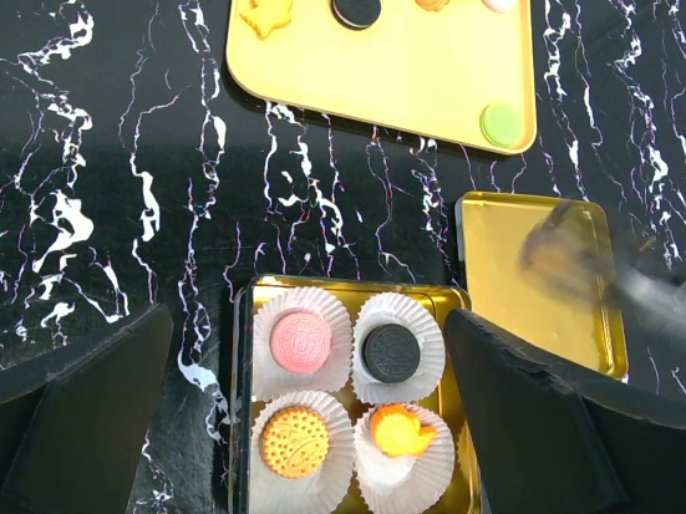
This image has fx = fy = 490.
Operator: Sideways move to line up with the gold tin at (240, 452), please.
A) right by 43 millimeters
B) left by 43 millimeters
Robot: B) left by 43 millimeters
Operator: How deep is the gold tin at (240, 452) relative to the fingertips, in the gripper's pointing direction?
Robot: 19 millimeters
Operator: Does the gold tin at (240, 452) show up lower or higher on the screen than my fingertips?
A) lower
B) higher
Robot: A) lower
